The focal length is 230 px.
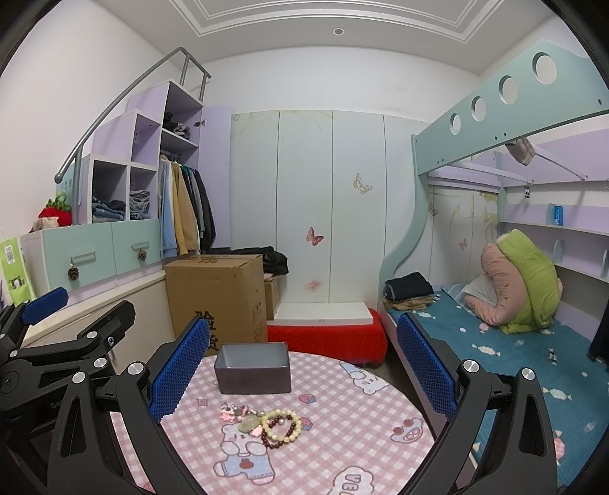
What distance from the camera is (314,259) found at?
173.0 centimetres

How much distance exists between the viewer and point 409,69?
143.7 cm

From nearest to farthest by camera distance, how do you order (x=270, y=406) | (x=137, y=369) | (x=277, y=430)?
(x=137, y=369), (x=277, y=430), (x=270, y=406)

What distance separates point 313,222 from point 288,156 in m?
0.529

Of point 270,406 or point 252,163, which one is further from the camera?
point 252,163

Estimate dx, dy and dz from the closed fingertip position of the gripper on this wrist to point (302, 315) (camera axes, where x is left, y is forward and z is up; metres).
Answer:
(-0.012, 1.423, -0.377)

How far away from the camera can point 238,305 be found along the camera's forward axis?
1.034m

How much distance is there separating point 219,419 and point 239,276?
722 mm

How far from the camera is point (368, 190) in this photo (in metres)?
1.623

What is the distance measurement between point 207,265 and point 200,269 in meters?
0.040

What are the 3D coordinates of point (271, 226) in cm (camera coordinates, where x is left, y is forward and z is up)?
(21.2, 171.4, 20.0)

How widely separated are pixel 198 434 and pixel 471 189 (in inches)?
85.68

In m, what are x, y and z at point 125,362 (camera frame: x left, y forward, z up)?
(0.735, 0.704, -0.456)

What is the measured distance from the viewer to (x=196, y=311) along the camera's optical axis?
1.061m

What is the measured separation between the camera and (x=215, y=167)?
5.222 ft

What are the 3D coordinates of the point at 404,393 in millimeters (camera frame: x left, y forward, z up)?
(-635, 1146, -854)

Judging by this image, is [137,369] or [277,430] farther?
[277,430]

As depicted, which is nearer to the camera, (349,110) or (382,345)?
(382,345)

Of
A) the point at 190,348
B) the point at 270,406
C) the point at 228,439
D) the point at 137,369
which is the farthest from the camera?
the point at 270,406

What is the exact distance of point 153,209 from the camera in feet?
3.748

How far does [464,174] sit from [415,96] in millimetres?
776

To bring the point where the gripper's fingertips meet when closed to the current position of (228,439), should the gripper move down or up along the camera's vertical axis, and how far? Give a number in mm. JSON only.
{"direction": "down", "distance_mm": 260}

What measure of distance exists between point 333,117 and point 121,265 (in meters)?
1.681

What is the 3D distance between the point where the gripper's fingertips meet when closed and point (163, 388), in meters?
0.083

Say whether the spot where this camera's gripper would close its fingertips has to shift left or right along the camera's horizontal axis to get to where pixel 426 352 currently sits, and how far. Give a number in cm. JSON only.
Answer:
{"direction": "right", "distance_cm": 5.0}

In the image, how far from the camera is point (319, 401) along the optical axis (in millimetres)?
378

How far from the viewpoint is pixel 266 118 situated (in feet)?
5.228
